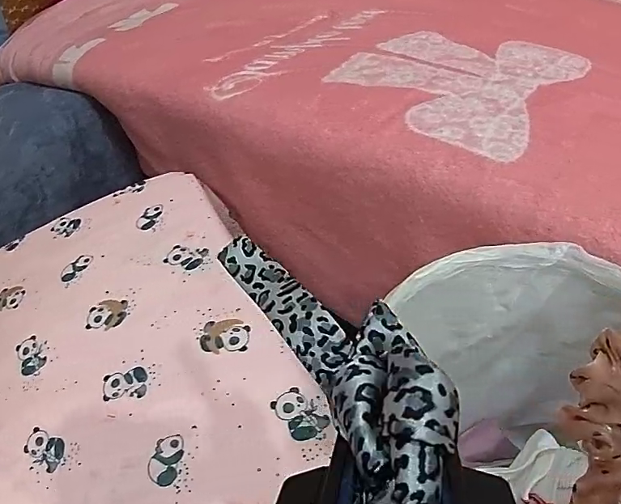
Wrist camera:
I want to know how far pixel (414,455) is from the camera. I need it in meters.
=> 0.094
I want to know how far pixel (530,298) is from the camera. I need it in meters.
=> 0.345
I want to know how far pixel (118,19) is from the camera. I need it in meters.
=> 0.758
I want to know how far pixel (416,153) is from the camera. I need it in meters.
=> 0.380
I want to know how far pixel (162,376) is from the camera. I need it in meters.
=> 0.307
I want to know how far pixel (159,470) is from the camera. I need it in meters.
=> 0.260
